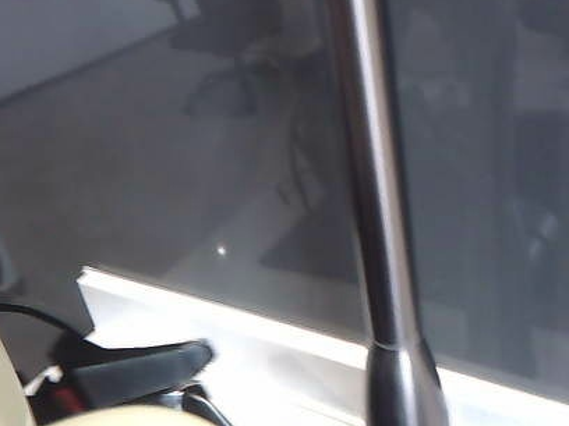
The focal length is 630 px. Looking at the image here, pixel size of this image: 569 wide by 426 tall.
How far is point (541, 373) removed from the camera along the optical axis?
341 mm

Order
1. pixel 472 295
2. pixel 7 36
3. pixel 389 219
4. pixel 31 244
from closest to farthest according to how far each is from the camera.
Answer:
pixel 389 219 → pixel 472 295 → pixel 7 36 → pixel 31 244

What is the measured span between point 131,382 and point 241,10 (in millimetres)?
196

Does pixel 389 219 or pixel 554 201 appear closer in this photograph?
pixel 389 219

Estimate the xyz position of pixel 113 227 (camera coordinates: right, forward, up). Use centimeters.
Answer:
(-13.2, 49.7, -1.1)

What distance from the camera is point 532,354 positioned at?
33.8 cm

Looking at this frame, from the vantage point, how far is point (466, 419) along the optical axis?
0.366 meters

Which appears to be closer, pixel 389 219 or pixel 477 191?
pixel 389 219

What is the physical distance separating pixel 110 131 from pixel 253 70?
0.458ft

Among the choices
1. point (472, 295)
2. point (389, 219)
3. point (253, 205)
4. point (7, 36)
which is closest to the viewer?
point (389, 219)

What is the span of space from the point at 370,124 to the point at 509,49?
0.265 ft

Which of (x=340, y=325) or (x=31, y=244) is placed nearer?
(x=340, y=325)

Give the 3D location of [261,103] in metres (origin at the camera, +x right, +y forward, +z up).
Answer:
(-0.013, 0.355, 0.061)

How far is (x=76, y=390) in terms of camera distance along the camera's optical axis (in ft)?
1.030

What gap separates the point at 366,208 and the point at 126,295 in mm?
338

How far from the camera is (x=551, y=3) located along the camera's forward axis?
24.7cm

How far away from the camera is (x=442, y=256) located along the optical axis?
1.110ft

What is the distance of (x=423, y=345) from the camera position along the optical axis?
28.5cm

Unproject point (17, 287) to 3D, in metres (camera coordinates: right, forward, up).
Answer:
(-0.263, 0.640, -0.074)

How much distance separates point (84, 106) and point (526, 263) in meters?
0.304

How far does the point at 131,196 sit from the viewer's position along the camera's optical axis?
1.522 ft

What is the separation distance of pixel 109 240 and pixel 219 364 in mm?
132

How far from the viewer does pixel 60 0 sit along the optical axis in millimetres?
405
